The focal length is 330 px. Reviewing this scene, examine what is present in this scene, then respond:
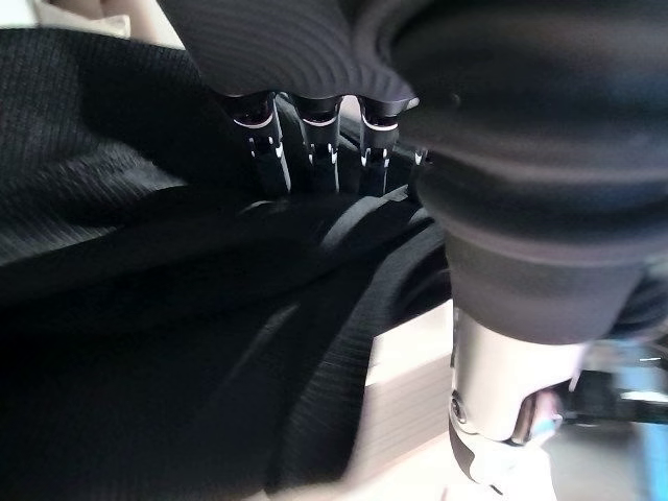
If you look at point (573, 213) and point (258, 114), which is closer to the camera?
point (573, 213)

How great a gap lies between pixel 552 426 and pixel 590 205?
107 millimetres

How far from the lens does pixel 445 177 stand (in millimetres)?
64

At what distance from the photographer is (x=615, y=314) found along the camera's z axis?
8.0cm

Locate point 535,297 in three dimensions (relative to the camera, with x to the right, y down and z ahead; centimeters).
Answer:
(4.7, 0.7, 7.7)

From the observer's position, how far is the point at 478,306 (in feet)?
0.294

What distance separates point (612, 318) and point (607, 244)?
4.1 cm

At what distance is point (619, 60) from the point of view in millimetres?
39

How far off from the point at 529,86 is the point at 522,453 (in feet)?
0.516

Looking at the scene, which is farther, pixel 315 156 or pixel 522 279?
pixel 315 156

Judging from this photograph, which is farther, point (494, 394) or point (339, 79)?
point (494, 394)

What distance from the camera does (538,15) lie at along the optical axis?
3.9 cm

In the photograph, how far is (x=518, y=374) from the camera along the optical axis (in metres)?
0.102

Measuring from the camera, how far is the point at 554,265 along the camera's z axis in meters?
0.066

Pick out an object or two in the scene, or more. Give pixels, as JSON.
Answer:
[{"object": "black garment", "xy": [157, 344]}]

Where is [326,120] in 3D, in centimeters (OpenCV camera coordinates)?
(-0.5, -5.5, 12.0)

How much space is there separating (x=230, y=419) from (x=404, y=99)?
0.105m

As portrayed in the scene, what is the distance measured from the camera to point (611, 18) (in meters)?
0.036
